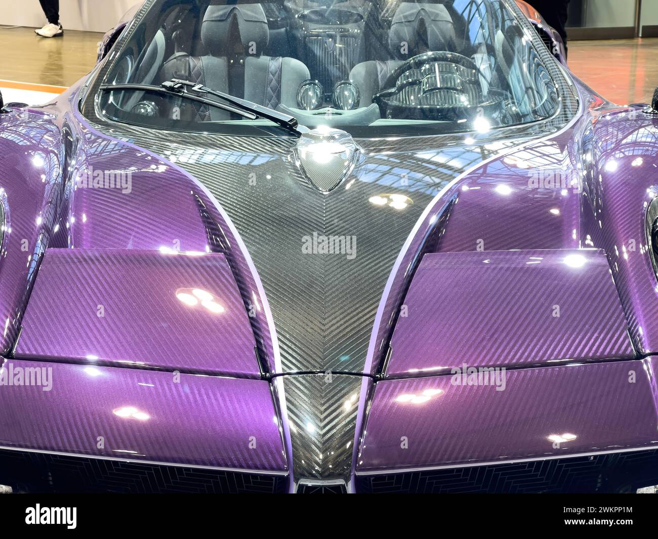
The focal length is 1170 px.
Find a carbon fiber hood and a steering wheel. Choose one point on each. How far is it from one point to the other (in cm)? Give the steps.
Carbon fiber hood: pixel (318, 231), depth ≈ 292.3 cm
Steering wheel: pixel (434, 89), depth ≈ 362.8 cm
Gap in the image plane ≈ 58.3 cm
Depth gap = 362.8 - 292.3 = 70.5 cm
Total distance = √(gap in the image plane² + depth gap²) = √(58.3² + 70.5²) = 91.5 cm
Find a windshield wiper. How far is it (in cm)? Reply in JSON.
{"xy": [206, 100], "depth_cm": 342.2}
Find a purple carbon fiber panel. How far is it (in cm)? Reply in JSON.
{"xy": [508, 311], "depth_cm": 272.2}
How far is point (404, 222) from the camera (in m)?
2.949
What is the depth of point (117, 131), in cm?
341.8
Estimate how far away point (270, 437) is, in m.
2.525
